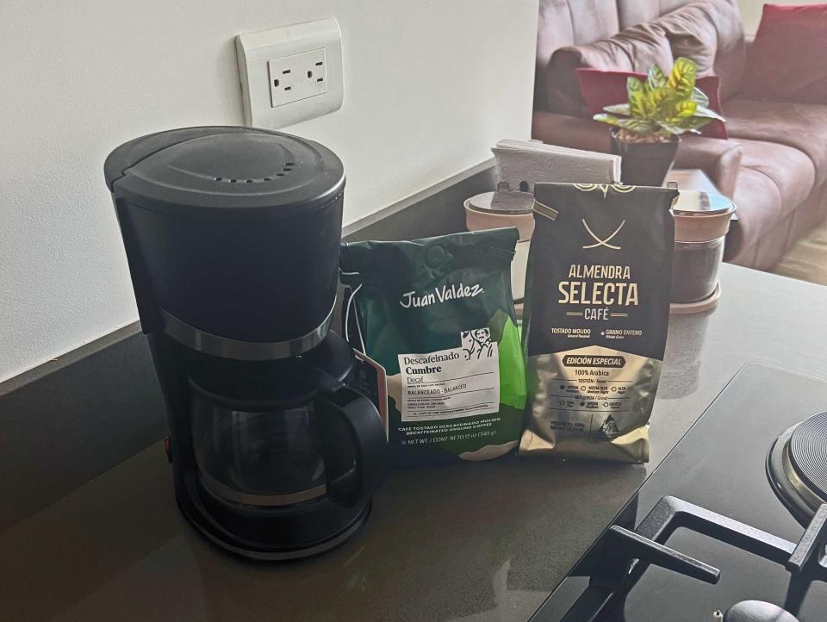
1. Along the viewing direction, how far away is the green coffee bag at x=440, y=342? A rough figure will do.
Relative to the camera, the green coffee bag at x=440, y=342 sits at a depth of 991 millimeters.
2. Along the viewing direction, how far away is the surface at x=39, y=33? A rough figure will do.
Relative to the camera, the surface at x=39, y=33 sits at a depth of 889 millimeters.
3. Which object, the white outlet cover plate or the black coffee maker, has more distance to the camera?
Measured from the camera, the farther of the white outlet cover plate and the black coffee maker is the white outlet cover plate.
